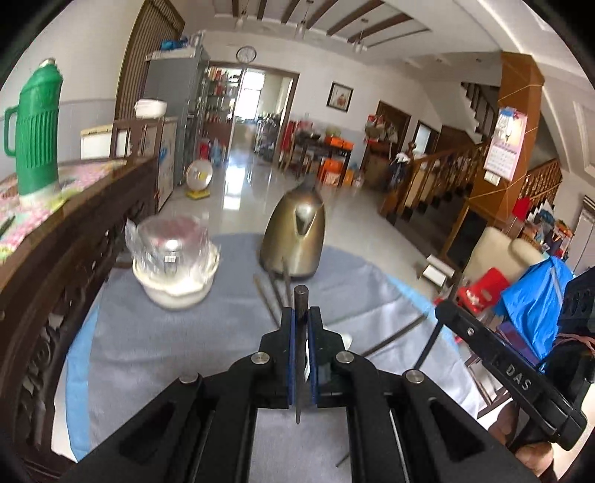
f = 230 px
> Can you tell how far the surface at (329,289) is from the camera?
574 millimetres
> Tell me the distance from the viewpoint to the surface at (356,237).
2364 millimetres
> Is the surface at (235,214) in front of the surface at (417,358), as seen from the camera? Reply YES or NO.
NO
